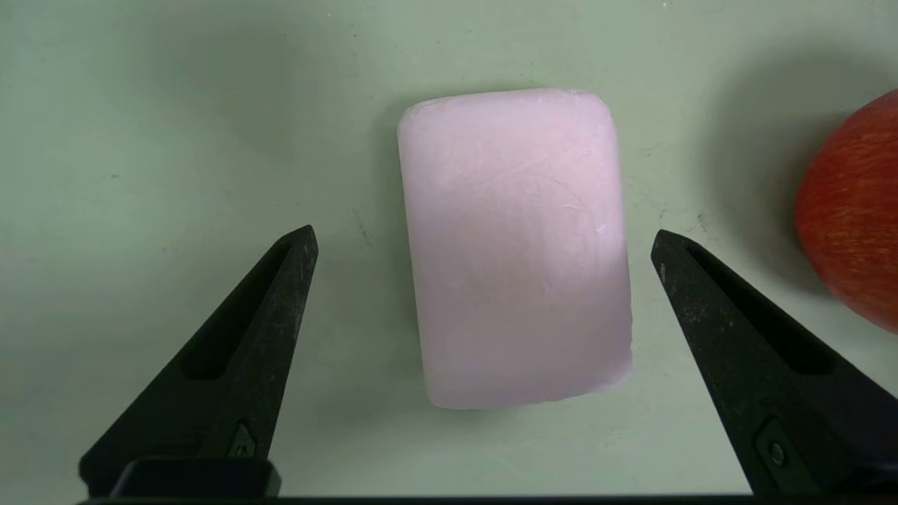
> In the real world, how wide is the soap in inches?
2.3
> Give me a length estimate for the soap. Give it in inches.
3.3
